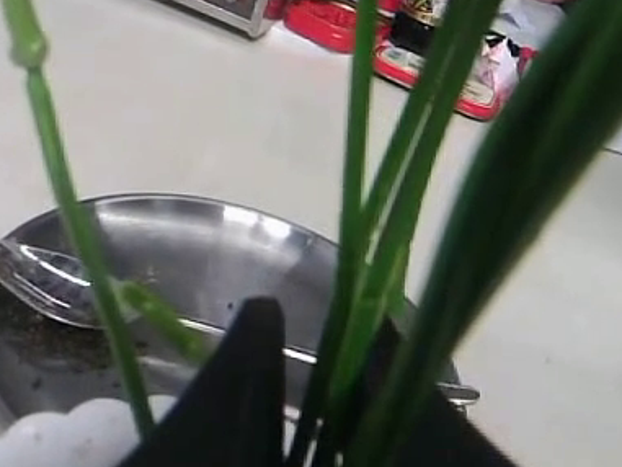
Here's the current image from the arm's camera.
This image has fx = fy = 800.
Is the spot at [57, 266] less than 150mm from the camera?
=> no
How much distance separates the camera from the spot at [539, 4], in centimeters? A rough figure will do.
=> 140
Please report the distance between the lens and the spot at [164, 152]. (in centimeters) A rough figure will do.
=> 47
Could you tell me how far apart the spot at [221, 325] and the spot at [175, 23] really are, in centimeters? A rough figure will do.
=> 39
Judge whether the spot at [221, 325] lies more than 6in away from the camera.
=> yes
